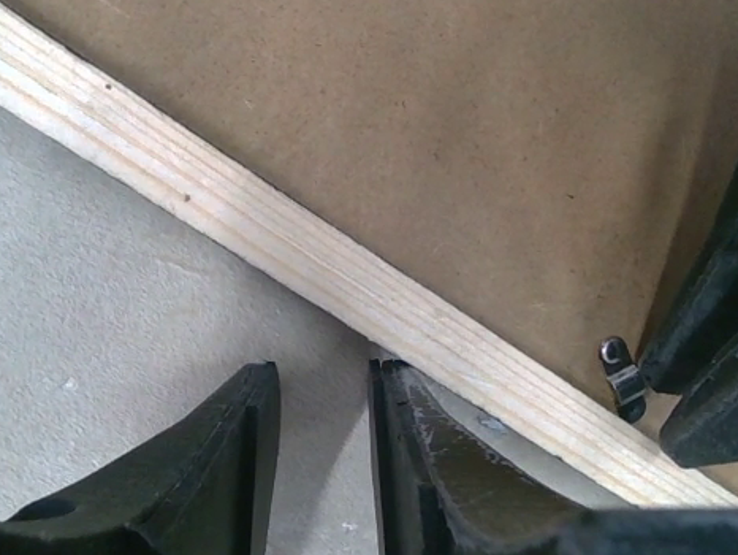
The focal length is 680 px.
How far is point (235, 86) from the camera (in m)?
0.14
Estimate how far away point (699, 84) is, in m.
0.16
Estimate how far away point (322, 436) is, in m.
0.16
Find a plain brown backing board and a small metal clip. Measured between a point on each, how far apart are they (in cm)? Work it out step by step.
Plain brown backing board: pixel (467, 49), depth ≈ 14.4 cm
Small metal clip: pixel (616, 359), depth ≈ 16.3 cm
Gap in the image plane ≈ 7.8 cm
Depth gap = 16.3 - 14.4 = 1.9 cm
Straight-line distance = sqrt(gap in the image plane^2 + depth gap^2) = sqrt(7.8^2 + 1.9^2) = 8.0 cm
